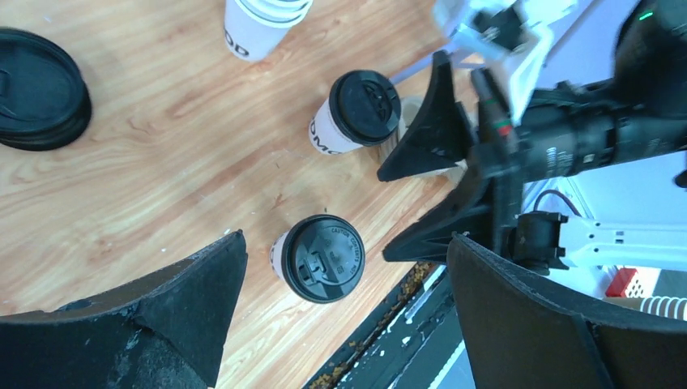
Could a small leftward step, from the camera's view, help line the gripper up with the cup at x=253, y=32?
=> Yes
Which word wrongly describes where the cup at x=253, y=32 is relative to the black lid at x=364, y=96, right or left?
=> Right
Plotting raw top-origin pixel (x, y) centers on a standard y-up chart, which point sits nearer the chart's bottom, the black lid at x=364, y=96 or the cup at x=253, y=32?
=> The cup
